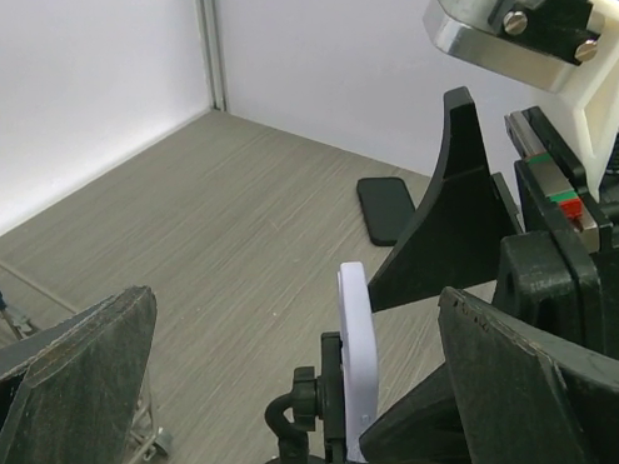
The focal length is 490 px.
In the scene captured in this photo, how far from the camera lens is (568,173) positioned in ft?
0.472

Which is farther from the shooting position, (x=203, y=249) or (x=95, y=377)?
(x=203, y=249)

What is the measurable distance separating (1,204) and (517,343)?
785 mm

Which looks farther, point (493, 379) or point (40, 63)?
point (40, 63)

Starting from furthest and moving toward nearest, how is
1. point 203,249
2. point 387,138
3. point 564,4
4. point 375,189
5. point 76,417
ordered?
point 387,138 > point 375,189 > point 203,249 > point 564,4 > point 76,417

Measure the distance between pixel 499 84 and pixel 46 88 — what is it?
0.651 metres

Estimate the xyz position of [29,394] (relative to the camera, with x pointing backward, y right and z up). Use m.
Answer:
(-0.079, -0.046, -0.027)

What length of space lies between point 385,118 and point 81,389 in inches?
30.83

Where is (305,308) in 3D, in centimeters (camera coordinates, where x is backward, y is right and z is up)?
(-58.2, -0.4, -9.1)

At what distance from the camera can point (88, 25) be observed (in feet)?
2.403

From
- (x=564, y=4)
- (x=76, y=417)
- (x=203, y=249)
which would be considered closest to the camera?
(x=76, y=417)

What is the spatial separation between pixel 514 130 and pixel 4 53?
692mm

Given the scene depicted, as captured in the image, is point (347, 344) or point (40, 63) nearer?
point (347, 344)

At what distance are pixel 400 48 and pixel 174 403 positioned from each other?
0.590m

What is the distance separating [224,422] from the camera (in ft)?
1.542

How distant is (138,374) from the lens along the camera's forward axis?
13.3cm

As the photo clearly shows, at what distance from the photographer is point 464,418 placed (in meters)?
0.127

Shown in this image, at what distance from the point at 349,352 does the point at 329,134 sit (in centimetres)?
74.5

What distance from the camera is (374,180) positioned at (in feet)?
2.533

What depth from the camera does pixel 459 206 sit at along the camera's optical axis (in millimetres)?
229

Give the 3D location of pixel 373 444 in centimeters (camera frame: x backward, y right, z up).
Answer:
(-18.8, 2.5, -8.2)

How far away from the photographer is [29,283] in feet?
1.895

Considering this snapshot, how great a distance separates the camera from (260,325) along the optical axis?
562 millimetres
